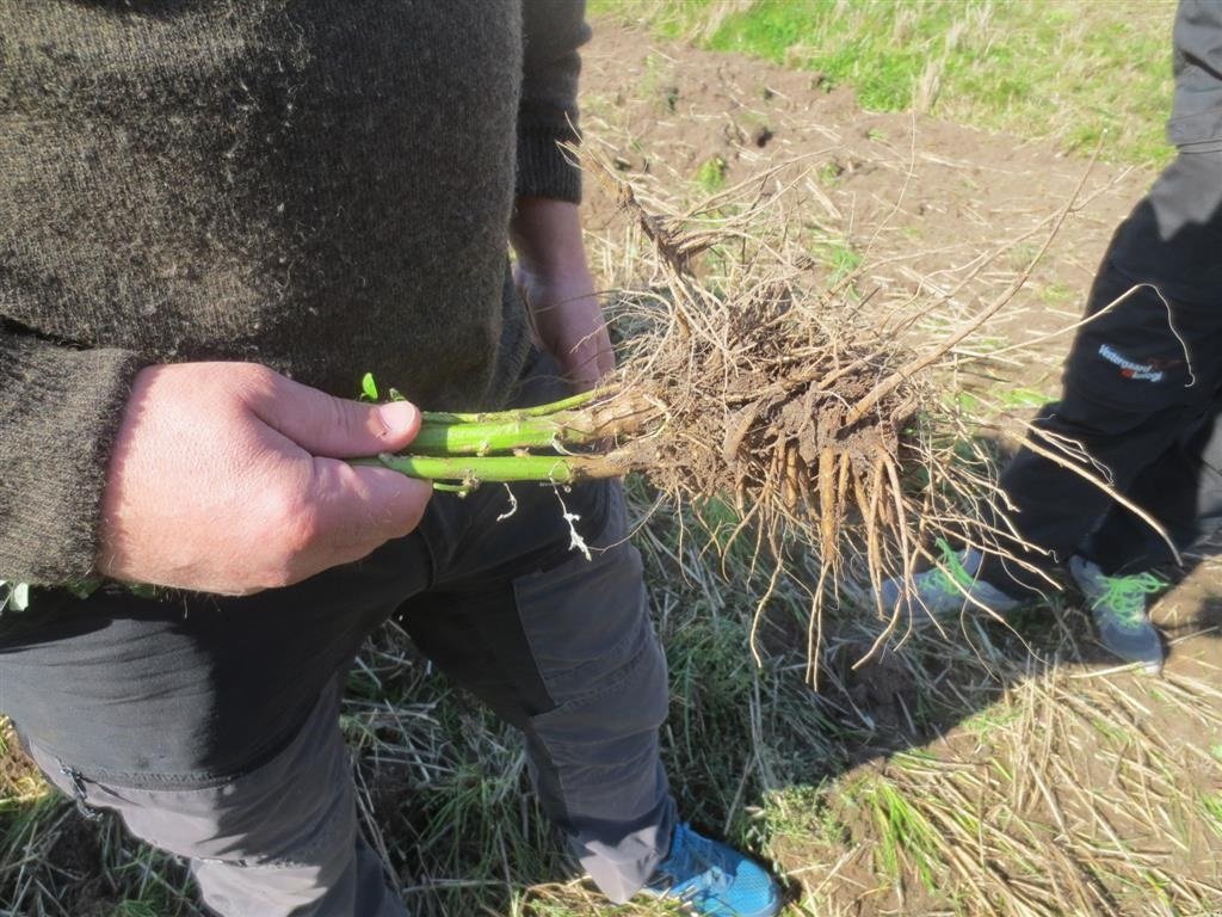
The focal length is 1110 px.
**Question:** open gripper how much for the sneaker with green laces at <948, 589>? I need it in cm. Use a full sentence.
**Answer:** The estimated width of the sneaker with green laces at <948, 589> is 11 cm.

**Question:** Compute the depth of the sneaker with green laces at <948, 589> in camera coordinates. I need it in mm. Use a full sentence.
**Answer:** The distance between the lens and the sneaker with green laces at <948, 589> is 1671 mm.

